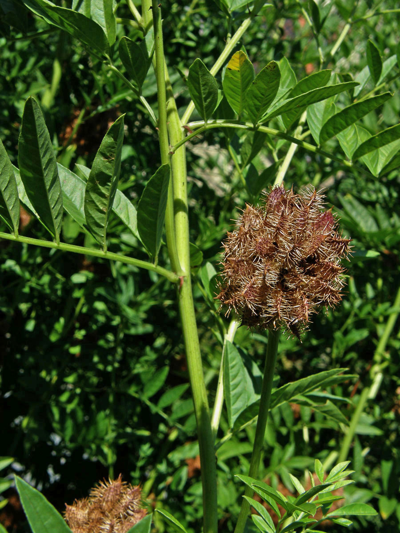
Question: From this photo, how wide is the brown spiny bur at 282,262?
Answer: Something like 1.5 inches.

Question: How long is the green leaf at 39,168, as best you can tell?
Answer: I'd guess 1.5 inches.

